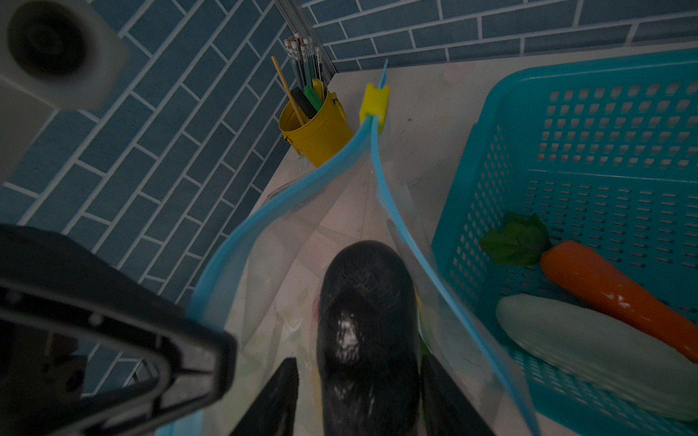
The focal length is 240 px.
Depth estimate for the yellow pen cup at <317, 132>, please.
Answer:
380 millimeters
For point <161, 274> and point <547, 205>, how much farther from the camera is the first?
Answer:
206 millimeters
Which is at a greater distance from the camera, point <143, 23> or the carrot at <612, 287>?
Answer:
point <143, 23>
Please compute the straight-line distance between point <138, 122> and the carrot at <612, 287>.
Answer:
639 millimeters
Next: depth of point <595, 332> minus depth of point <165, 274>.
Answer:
-307 millimeters
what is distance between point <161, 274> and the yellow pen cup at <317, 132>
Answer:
411 millimeters
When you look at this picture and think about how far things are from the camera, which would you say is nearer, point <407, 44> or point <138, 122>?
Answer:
point <138, 122>
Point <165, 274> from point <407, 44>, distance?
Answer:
649 millimeters
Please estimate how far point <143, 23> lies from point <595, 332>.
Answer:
663 millimeters
